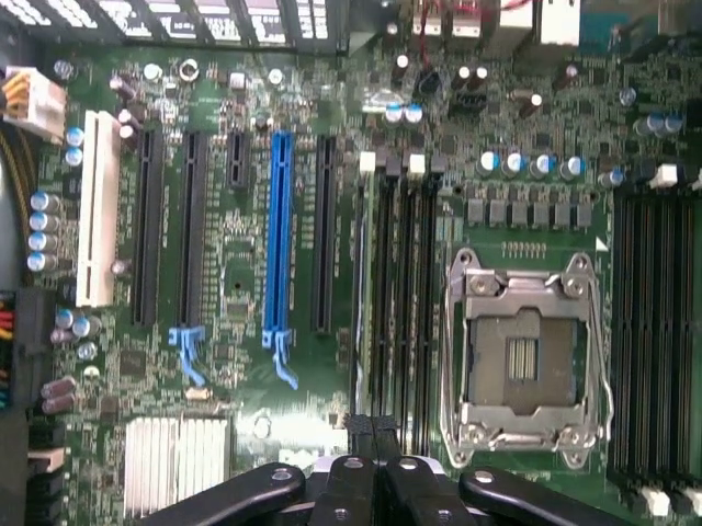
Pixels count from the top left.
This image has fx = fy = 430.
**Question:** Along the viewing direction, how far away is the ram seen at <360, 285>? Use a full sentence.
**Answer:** The range from the camera to the ram seen at <360, 285> is 8.1 inches.

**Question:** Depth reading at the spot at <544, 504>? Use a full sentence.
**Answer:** By my estimate, the spot at <544, 504> is 3.3 inches from the camera.

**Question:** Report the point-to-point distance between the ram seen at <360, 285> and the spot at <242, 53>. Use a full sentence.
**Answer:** In the real scene, the ram seen at <360, 285> and the spot at <242, 53> are separated by 5.0 inches, point to point.

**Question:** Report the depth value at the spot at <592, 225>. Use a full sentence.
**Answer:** By my estimate, the spot at <592, 225> is 8.3 inches from the camera.

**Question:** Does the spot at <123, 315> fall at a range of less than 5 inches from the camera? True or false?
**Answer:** false

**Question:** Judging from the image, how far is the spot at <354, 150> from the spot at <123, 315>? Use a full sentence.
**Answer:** The vector from the spot at <354, 150> to the spot at <123, 315> has a length of 5.3 inches.

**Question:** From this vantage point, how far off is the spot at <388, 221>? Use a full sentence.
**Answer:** The distance between the lens and the spot at <388, 221> is 8.1 inches.

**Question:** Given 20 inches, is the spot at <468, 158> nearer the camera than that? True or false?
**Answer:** true

